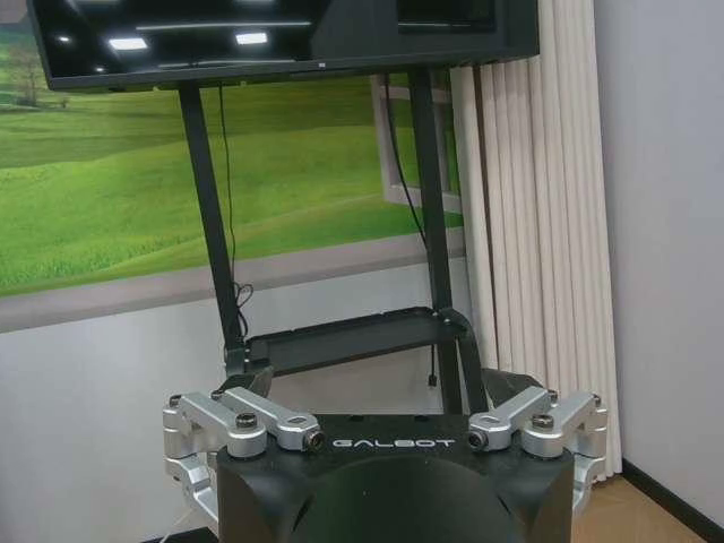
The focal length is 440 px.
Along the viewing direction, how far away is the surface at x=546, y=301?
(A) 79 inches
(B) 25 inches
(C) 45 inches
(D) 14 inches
(C) 45 inches
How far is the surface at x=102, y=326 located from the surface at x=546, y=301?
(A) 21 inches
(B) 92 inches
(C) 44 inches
(C) 44 inches
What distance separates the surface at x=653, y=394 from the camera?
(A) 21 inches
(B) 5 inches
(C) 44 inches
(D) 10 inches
(C) 44 inches
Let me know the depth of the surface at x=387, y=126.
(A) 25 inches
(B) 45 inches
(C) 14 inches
(B) 45 inches
